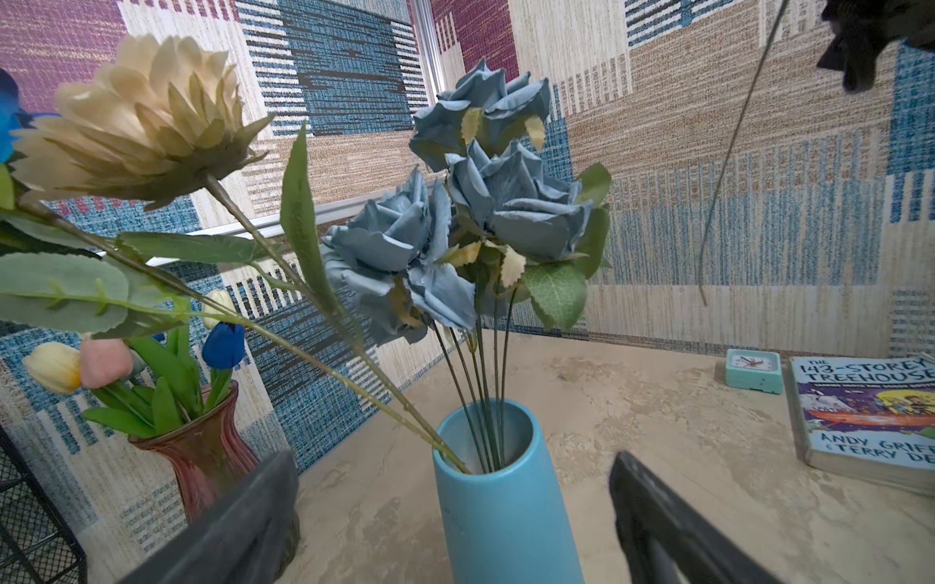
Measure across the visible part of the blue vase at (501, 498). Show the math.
Actual size ≈ 7.3 cm
Edge pixels: (441, 509), (559, 489)
Size in the image = √((559 − 441)² + (509 − 489)²) = 120 px
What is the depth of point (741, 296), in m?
0.57
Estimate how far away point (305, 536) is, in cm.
43.2
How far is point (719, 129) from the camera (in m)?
0.51
